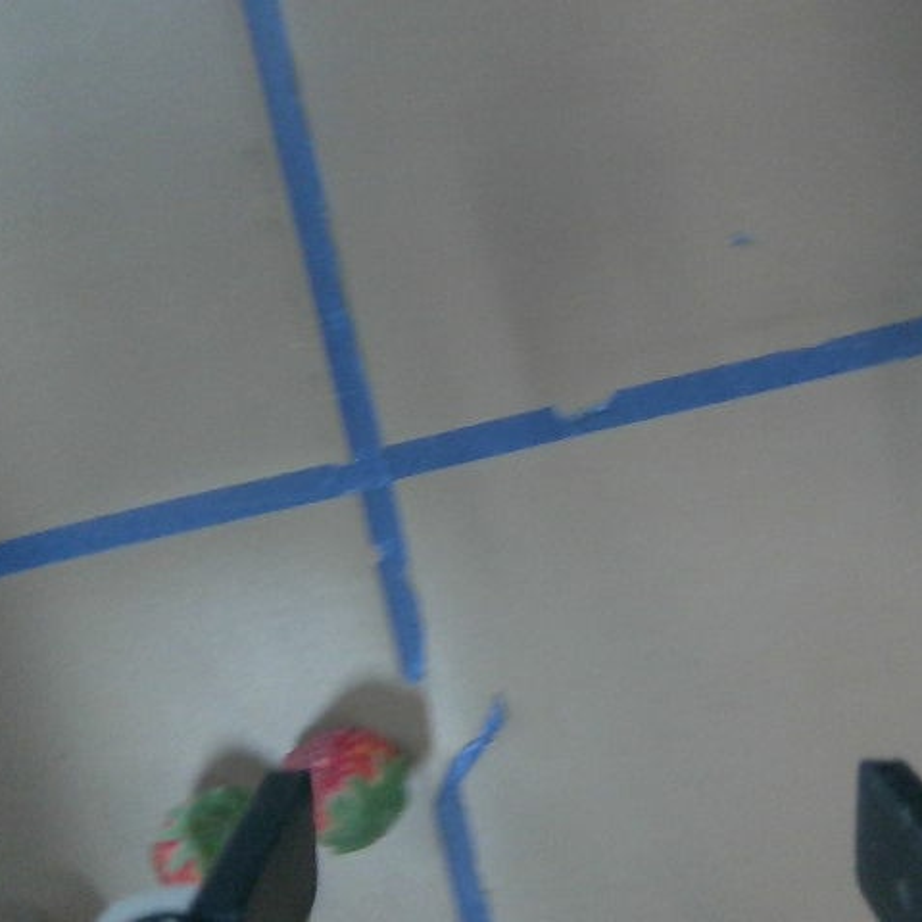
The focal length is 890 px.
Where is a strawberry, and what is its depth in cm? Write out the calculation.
Pixel: (358, 769)
Edges: (330, 732), (380, 836)
Size in the image = sqrt((380 - 330)^2 + (836 - 732)^2) = 115 px
True size ≈ 3.0 cm
Depth = focal length * true size / size in the image = 890 * 3.0 / 115 = 23.2 cm
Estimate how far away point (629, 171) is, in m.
0.237
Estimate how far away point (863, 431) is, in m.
0.244
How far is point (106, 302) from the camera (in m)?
0.247
